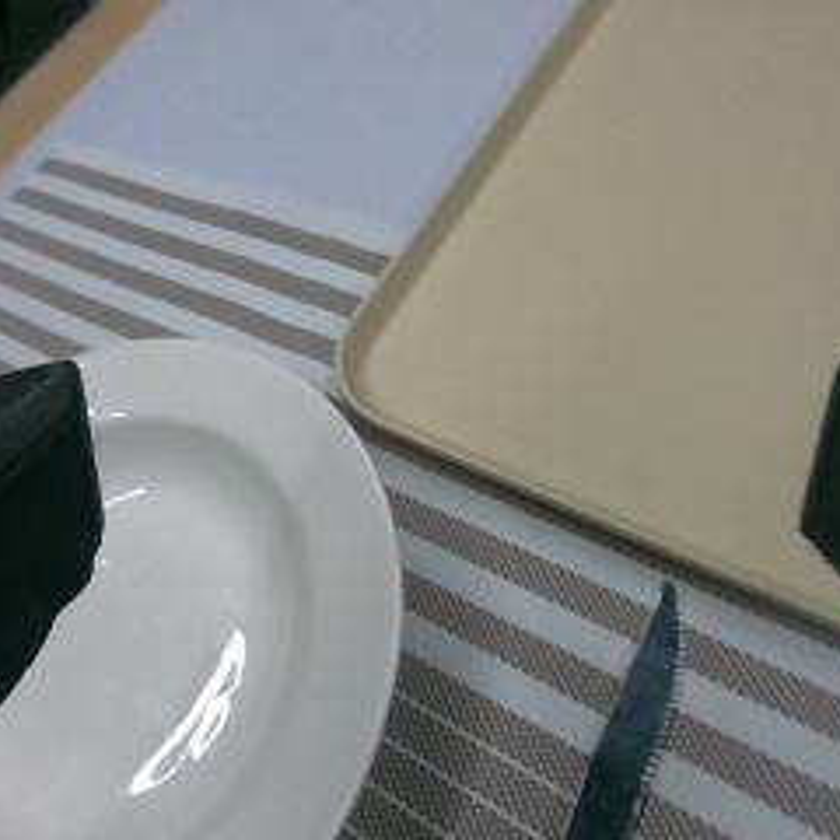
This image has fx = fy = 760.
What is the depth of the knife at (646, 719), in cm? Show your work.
Physical size ≈ 1.5 cm
Endpoints: (612, 708), (668, 727)
Apparent size = √((668 − 612)² + (727 − 708)²) = 59 px
Distance from the camera = focal length × physical size ÷ apparent size = 760 × 1.5 ÷ 59 = 19.3 cm
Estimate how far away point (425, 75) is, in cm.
38.0
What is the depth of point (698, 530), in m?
0.228
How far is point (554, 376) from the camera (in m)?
0.269
